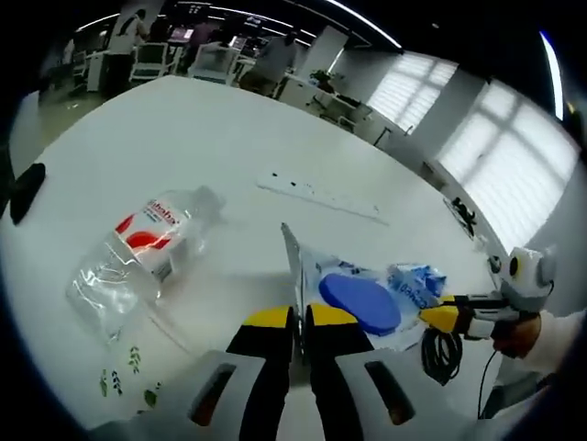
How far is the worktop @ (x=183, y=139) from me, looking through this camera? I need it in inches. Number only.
10.5
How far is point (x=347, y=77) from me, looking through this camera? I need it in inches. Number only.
181.0
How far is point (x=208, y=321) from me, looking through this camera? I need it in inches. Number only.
5.1
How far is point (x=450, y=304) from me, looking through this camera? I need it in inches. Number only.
6.7
